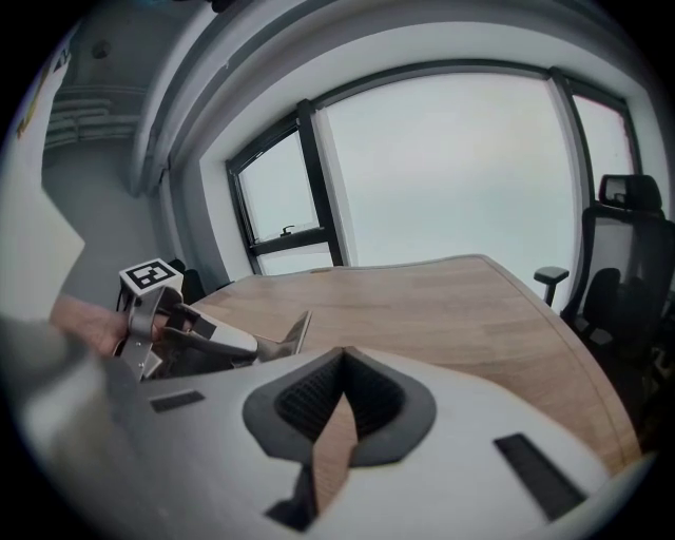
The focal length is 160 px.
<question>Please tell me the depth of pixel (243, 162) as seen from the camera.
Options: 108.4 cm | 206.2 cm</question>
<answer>108.4 cm</answer>
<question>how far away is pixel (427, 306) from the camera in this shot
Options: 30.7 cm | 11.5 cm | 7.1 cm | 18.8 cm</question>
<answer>30.7 cm</answer>
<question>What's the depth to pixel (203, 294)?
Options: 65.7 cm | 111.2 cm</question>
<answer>111.2 cm</answer>
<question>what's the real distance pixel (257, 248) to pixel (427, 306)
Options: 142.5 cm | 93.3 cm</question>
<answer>142.5 cm</answer>
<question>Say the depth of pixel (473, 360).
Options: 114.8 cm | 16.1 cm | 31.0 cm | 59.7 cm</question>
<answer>16.1 cm</answer>
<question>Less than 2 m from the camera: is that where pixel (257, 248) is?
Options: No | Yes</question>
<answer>Yes</answer>
